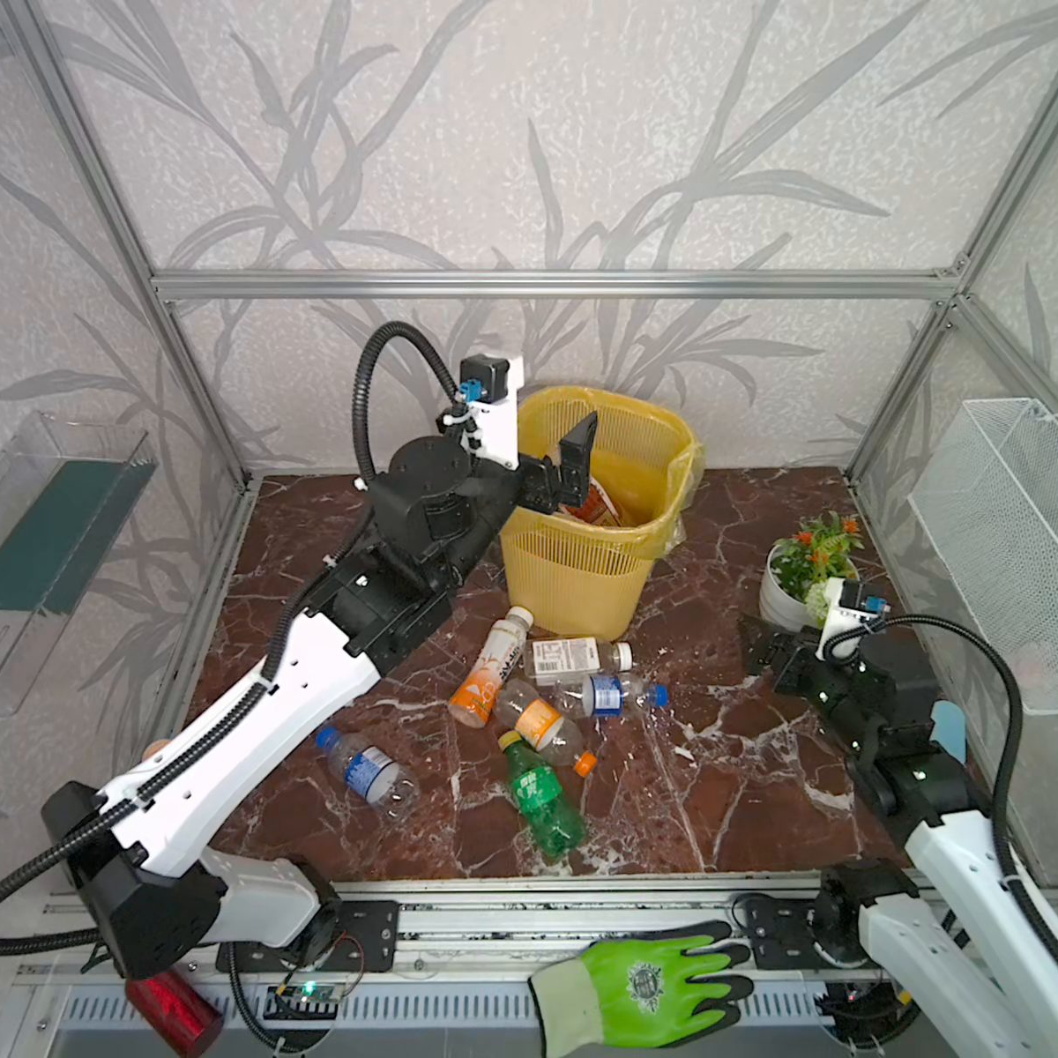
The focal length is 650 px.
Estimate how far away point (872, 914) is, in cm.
62.6
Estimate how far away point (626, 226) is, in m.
0.918
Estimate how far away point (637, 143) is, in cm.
84.0
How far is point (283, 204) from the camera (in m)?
0.887
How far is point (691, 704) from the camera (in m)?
0.937
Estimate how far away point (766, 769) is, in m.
0.875
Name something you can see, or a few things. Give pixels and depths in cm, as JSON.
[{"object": "orange white milk tea bottle", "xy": [471, 704], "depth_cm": 87.7}, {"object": "green black work glove", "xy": [649, 991], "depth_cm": 70.4}, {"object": "green circuit board", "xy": [320, 996], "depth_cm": 71.0}, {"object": "green soda bottle", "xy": [560, 833], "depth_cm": 77.3}]
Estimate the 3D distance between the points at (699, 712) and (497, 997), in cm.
43.6
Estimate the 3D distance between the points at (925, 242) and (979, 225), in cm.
6.6
